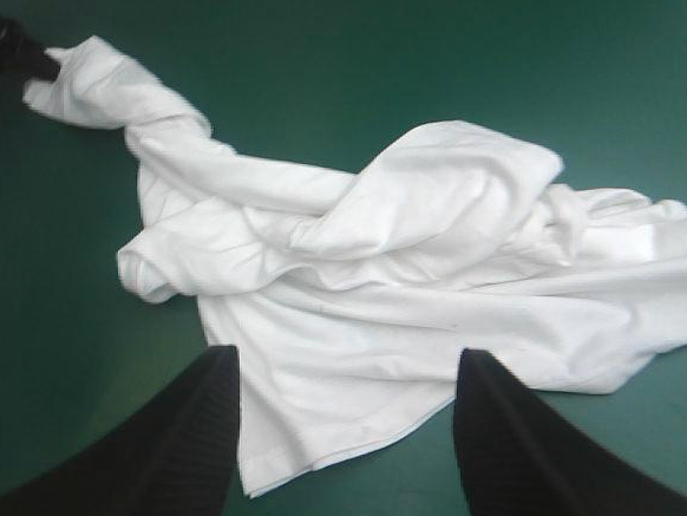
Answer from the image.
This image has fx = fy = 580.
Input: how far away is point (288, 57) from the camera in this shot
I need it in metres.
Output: About 0.539 m.
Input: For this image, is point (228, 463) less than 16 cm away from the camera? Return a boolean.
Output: true
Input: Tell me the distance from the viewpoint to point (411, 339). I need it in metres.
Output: It's 0.411 m away.
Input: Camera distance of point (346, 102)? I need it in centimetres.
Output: Approximately 50.5 cm.
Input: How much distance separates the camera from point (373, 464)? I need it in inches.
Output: Its depth is about 15.5 in.
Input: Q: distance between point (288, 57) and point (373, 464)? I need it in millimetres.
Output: I get 362 mm.
